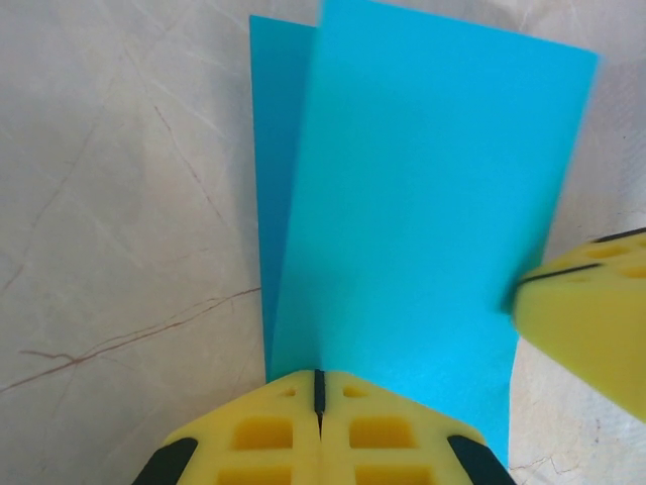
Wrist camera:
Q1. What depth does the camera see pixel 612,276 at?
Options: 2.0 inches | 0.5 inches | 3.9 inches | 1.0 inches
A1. 3.9 inches

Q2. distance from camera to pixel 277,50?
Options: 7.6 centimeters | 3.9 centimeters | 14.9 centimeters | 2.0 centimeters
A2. 7.6 centimeters

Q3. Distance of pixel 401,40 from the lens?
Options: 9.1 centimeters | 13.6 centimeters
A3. 9.1 centimeters

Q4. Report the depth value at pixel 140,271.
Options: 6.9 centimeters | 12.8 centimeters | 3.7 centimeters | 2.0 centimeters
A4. 6.9 centimeters

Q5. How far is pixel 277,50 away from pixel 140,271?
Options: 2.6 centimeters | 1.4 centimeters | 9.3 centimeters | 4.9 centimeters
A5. 4.9 centimeters

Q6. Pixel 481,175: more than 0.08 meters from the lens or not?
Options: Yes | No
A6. Yes

